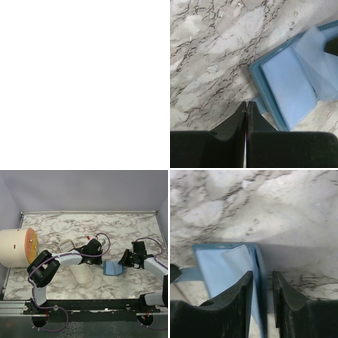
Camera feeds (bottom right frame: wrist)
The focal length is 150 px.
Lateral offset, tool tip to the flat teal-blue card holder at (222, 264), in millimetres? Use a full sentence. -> Taken left-right from the claw, the flat teal-blue card holder at (222, 264) is located 51 millimetres to the left.
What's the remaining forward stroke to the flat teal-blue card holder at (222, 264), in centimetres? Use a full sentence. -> The approach depth from the fingertips to the flat teal-blue card holder at (222, 264) is about 3 centimetres.
